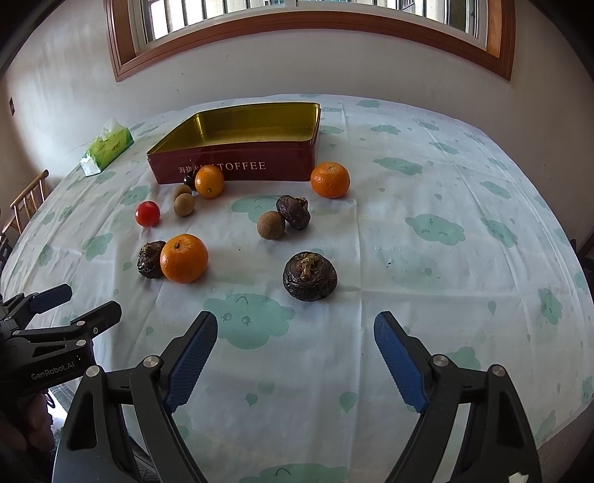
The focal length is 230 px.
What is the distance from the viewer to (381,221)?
0.21 metres

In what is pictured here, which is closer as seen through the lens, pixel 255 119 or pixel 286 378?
pixel 286 378

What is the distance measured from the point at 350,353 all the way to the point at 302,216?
4.59 inches

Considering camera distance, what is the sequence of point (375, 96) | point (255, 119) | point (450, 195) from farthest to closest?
point (375, 96), point (255, 119), point (450, 195)

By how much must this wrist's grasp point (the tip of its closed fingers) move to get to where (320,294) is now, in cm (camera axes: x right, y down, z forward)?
(1.6, -0.7, 2.9)

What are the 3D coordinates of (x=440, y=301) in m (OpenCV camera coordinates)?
(0.119, 0.040, 0.158)

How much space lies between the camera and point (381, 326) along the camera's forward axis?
105mm

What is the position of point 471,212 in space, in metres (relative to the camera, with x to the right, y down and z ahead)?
(0.221, -0.051, 0.222)

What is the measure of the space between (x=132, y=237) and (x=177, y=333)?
0.474 ft

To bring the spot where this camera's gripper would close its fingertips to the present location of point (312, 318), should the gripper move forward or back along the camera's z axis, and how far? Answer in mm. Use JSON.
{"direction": "forward", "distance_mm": 28}

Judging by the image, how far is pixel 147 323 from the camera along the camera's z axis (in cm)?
15.5

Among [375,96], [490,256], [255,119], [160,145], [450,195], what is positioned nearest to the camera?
[490,256]

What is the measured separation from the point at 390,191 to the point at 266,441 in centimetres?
26.7

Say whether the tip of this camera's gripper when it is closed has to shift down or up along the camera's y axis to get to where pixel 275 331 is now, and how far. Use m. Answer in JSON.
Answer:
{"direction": "down", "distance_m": 0.019}

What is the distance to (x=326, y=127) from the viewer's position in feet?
1.21

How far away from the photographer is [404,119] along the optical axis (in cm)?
41.9

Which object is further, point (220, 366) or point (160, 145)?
point (160, 145)

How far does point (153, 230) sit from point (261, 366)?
0.627 ft

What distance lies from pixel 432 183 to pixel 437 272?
0.487 ft

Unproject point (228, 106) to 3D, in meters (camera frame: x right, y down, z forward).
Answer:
(-0.184, -0.398, 0.510)

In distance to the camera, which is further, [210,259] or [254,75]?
[254,75]

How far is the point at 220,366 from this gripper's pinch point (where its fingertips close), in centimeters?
6.8

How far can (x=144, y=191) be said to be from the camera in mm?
278

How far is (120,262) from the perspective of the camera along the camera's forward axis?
197 millimetres

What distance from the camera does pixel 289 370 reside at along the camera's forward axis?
136 mm

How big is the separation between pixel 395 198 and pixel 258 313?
190 mm

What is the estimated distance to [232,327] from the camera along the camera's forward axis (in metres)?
0.16
